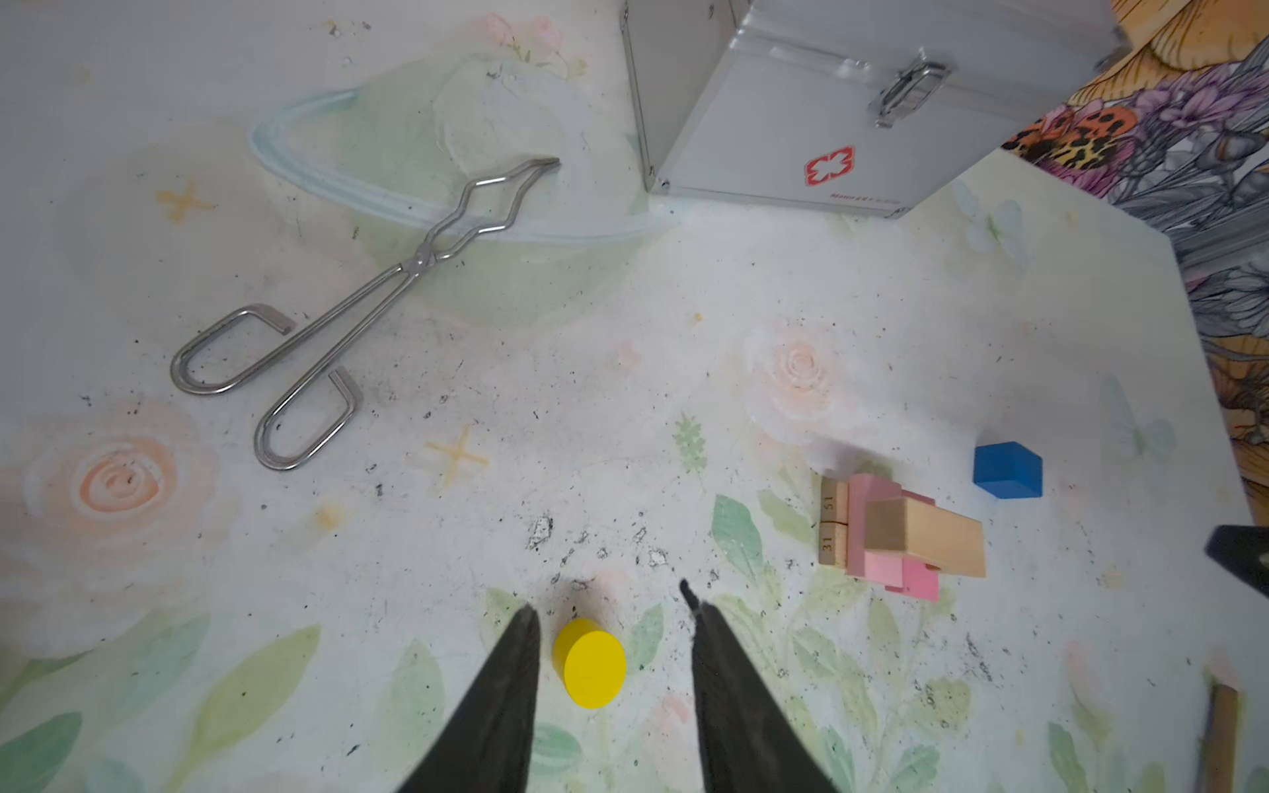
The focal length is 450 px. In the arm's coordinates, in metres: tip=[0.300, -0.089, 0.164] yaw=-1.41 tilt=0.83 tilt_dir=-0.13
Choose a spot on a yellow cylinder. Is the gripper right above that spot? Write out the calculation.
Yellow cylinder: at (590, 663)
Spot straight below the gripper: (525, 582)
Offset right in the image ~ 0.028 m
Offset up in the image ~ -0.032 m
Image right, in the arm's axes = (cos(yaw), sin(yaw)) = (cos(-1.41), sin(-1.41)) = (0.160, -0.987)
Image up, in the arm's axes = (-sin(yaw), cos(yaw)) = (0.987, 0.160)
Move = offset right * image right + offset up * image up = 0.028 * (0.160, -0.987) + (-0.032) * (0.987, 0.160) = (-0.027, -0.033) m
Target = tip + move = (0.300, -0.089) + (-0.027, -0.033) = (0.273, -0.122) m
Distance to move = sqrt((-0.027)**2 + (-0.033)**2) = 0.043 m
Lined up (within 0.02 m)? 0.043 >= 0.02, so no
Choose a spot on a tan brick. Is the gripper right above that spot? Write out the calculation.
Tan brick: at (924, 536)
Spot straight below the gripper: (525, 582)
Offset right in the image ~ 0.212 m
Offset up in the image ~ 0.018 m
Image right, in the arm's axes = (cos(yaw), sin(yaw)) = (cos(-1.41), sin(-1.41)) = (0.160, -0.987)
Image up, in the arm's axes = (-sin(yaw), cos(yaw)) = (0.987, 0.160)
Move = offset right * image right + offset up * image up = 0.212 * (0.160, -0.987) + 0.018 * (0.987, 0.160) = (0.052, -0.206) m
Target = tip + move = (0.300, -0.089) + (0.052, -0.206) = (0.352, -0.295) m
Distance to move = sqrt(0.052**2 + (-0.206)**2) = 0.212 m
Lined up (within 0.02 m)? 0.212 >= 0.02, so no
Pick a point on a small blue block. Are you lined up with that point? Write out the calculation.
Small blue block: at (1006, 470)
Spot straight below the gripper: (525, 582)
Offset right in the image ~ 0.350 m
Offset up in the image ~ 0.062 m
Image right, in the arm's axes = (cos(yaw), sin(yaw)) = (cos(-1.41), sin(-1.41)) = (0.160, -0.987)
Image up, in the arm's axes = (-sin(yaw), cos(yaw)) = (0.987, 0.160)
Move = offset right * image right + offset up * image up = 0.350 * (0.160, -0.987) + 0.062 * (0.987, 0.160) = (0.117, -0.336) m
Target = tip + move = (0.300, -0.089) + (0.117, -0.336) = (0.417, -0.425) m
Distance to move = sqrt(0.117**2 + (-0.336)**2) = 0.356 m
Lined up (within 0.02 m)? 0.356 >= 0.02, so no
